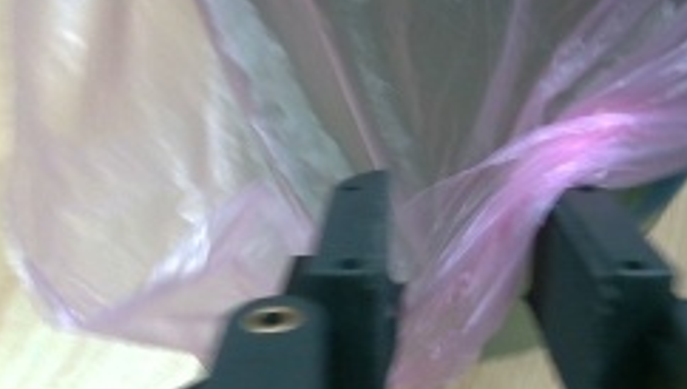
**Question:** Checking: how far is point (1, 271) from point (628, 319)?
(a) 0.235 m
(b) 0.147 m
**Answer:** a

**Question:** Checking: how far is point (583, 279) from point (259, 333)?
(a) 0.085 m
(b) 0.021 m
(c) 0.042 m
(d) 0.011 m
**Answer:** c

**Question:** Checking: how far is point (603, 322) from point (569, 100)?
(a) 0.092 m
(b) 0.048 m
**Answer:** b

